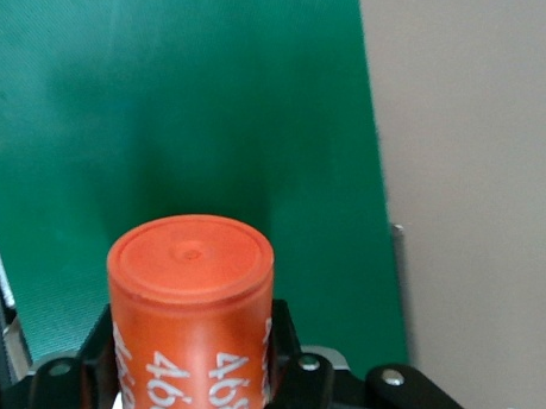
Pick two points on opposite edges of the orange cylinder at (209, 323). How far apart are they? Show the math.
True size ≈ 4.2 cm
Opposite edges: (114, 323), (270, 323)
Apparent size = 270 - 114 = 156 px
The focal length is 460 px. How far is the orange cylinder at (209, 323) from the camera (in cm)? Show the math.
Depth = focal length * true size / apparent size = 460 * 4.2 / 156 = 12.4 cm
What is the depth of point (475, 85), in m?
0.26
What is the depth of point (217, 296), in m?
0.11
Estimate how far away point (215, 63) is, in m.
0.17
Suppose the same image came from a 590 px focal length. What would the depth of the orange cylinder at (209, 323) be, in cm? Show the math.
Depth = focal length * true size / apparent size = 590 * 4.2 / 156 = 15.9 cm
